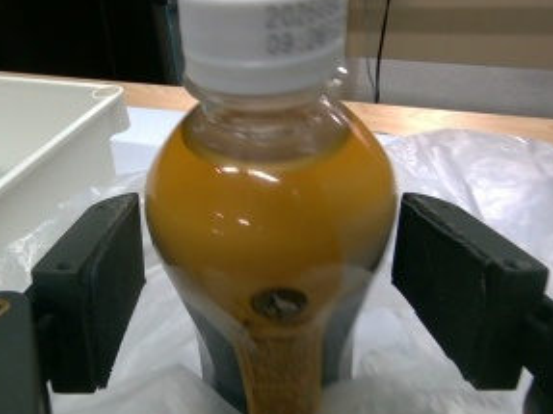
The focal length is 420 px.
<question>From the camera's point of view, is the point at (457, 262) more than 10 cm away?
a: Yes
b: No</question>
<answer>b</answer>
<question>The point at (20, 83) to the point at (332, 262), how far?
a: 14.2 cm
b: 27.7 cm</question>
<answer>b</answer>
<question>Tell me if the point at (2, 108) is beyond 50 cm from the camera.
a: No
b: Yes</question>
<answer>a</answer>
